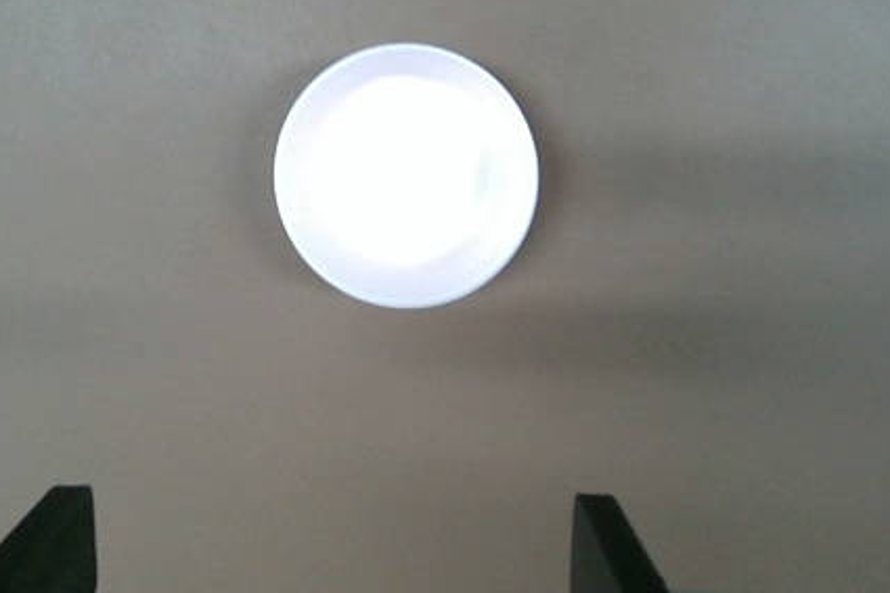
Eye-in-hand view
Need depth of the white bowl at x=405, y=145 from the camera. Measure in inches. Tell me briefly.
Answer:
From the lens, the white bowl at x=405, y=145 is about 16.0 in away.
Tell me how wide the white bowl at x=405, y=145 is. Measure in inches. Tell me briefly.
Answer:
In reality, the white bowl at x=405, y=145 is 4.8 in wide.
